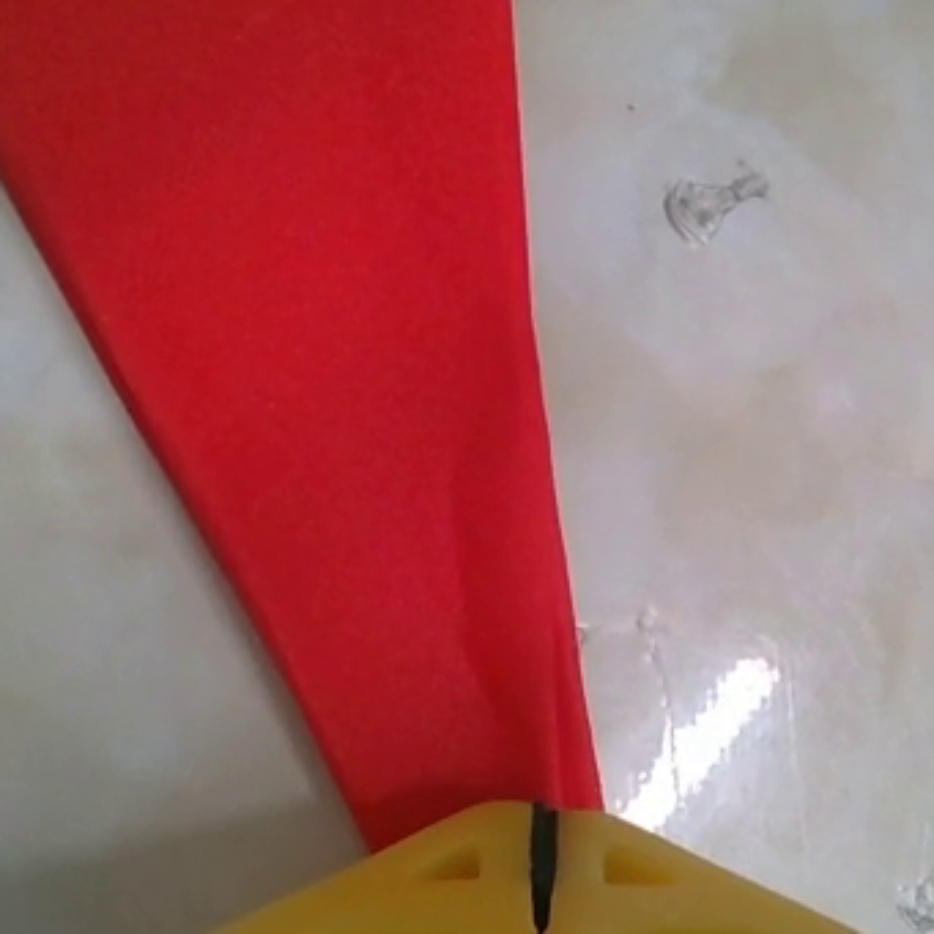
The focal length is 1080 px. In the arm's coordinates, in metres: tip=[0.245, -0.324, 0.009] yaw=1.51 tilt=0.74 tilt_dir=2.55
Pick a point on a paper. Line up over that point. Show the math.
Paper: pixel (305, 283)
Spot straight below the gripper: (525, 869)
Offset right in the picture ~ -0.023 m
Offset up in the picture ~ 0.051 m
Picture right, in the arm's axes = (cos(yaw), sin(yaw)) = (cos(1.51), sin(1.51)) = (0.061, 0.998)
Picture up, in the arm's axes = (-sin(yaw), cos(yaw)) = (-0.998, 0.061)
Move = offset right * picture right + offset up * picture up = -0.023 * (0.061, 0.998) + 0.051 * (-0.998, 0.061) = (-0.052, -0.020) m
New position = tip + move = (0.245, -0.324) + (-0.052, -0.020) = (0.193, -0.344) m
Distance to move = sqrt((-0.052)**2 + (-0.020)**2) = 0.056 m
Lined up before the move (within 0.02 m)? 0.056 >= 0.02, so no
